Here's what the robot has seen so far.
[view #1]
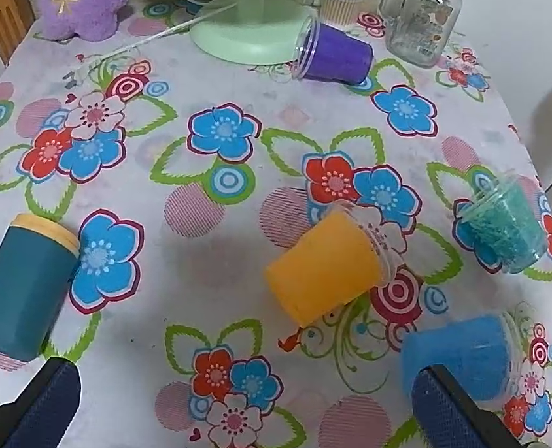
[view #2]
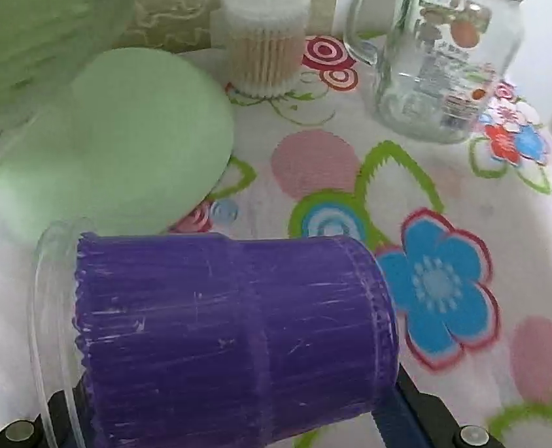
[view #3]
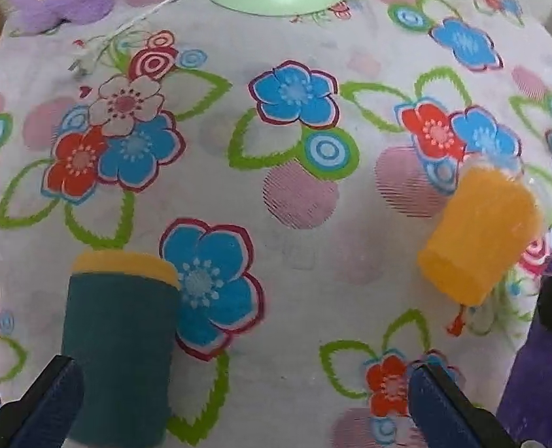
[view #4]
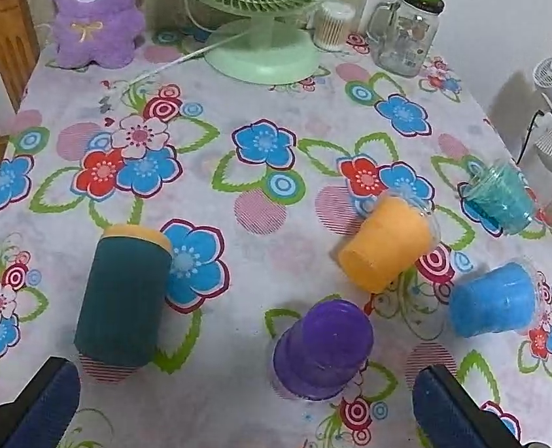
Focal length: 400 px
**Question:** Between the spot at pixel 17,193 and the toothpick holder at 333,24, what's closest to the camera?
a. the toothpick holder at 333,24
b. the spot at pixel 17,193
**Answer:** b.

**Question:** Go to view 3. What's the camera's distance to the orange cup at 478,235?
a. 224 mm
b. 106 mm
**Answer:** a.

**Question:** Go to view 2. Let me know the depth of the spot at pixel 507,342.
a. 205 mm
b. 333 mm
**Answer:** a.

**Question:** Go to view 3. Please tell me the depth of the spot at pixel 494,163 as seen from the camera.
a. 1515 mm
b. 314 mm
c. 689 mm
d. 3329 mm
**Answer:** b.

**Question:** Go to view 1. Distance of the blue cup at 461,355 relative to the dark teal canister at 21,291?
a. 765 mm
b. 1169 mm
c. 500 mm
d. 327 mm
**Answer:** d.

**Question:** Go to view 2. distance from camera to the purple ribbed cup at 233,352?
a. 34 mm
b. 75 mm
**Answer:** b.

